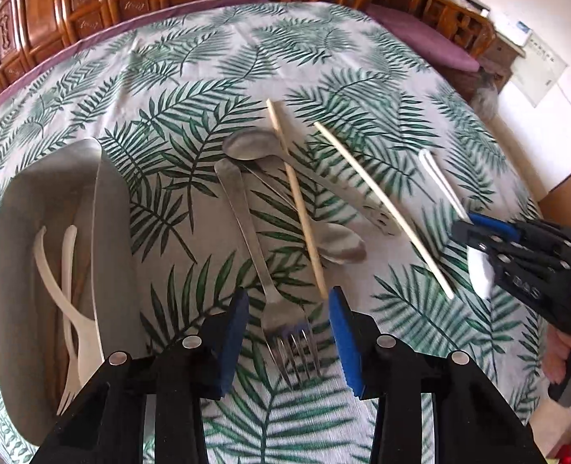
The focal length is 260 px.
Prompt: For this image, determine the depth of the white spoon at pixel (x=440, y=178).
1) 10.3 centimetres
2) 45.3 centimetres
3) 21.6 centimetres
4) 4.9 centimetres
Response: 3

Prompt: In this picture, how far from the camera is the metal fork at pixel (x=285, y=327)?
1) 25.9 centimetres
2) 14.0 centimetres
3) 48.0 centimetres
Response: 2

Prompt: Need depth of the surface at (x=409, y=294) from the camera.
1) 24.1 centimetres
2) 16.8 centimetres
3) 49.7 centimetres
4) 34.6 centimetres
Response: 2

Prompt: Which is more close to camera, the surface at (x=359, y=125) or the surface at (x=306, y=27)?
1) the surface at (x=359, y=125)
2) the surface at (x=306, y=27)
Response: 1

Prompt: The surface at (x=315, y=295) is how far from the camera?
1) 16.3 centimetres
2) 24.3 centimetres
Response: 1

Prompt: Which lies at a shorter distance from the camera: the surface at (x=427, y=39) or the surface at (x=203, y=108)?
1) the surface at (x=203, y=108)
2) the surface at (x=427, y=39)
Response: 1

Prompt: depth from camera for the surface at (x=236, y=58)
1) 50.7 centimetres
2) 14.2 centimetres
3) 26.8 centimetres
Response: 3

